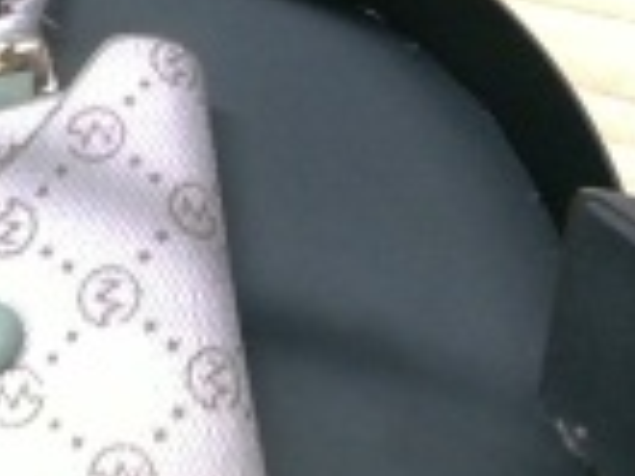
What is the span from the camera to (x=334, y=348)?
0.163 meters

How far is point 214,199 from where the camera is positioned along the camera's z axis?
0.506 ft

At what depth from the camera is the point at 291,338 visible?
0.538 ft

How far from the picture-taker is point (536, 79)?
0.498ft

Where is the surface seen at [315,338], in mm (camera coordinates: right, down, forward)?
(-1, 15, 164)

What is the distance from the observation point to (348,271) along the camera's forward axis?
16.7cm

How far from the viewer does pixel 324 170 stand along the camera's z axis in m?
0.172

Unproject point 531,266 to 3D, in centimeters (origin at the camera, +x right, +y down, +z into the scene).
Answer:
(3.0, 0.4, 16.6)

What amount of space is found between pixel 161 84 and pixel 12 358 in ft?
0.151

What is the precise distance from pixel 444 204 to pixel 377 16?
0.109 feet

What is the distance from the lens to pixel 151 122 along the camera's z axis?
0.151m

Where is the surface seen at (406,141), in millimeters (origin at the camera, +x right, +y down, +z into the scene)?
(13, -15, 172)

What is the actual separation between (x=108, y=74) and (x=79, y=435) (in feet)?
0.175

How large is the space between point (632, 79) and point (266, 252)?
0.063 m

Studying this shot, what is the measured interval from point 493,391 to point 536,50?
4.9cm

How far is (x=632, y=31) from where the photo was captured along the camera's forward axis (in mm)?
181

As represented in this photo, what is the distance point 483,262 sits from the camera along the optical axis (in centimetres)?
16.6
